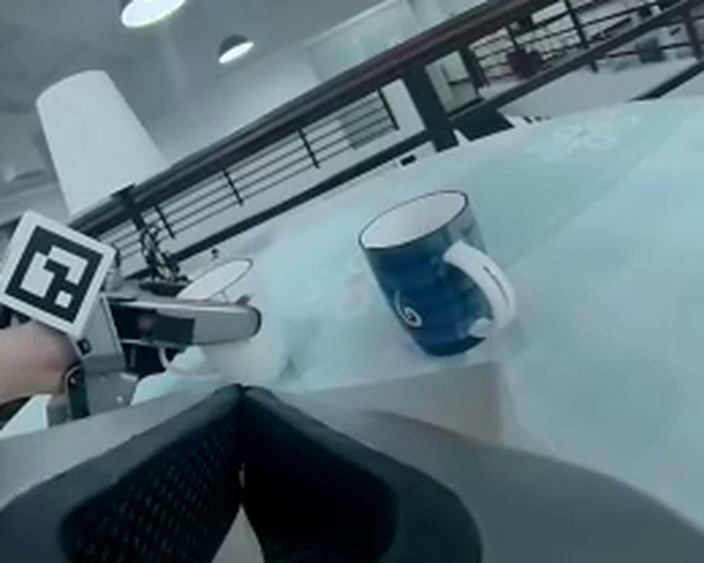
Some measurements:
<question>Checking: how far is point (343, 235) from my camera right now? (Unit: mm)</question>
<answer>602</answer>
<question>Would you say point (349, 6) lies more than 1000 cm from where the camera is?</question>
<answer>no</answer>
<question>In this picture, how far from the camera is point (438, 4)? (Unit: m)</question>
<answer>5.085</answer>
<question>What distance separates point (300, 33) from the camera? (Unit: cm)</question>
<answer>511.1</answer>
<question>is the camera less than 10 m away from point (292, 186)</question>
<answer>yes</answer>
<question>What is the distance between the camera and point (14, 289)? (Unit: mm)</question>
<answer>206</answer>
